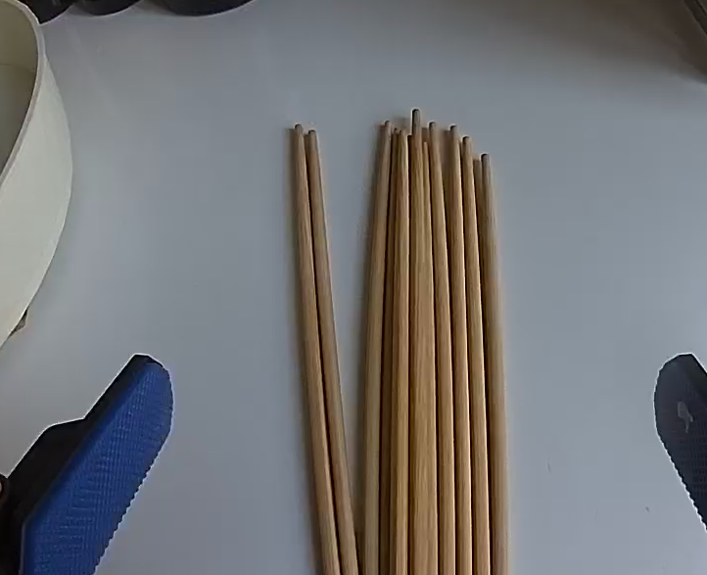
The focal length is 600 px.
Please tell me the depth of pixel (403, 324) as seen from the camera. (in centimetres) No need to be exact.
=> 26 cm
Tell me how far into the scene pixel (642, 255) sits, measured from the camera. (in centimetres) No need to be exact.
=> 27 cm
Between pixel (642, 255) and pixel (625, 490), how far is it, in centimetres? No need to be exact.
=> 11 cm
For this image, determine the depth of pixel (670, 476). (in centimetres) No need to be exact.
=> 22 cm
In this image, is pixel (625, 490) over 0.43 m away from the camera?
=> No
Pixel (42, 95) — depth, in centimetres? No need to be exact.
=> 26 cm
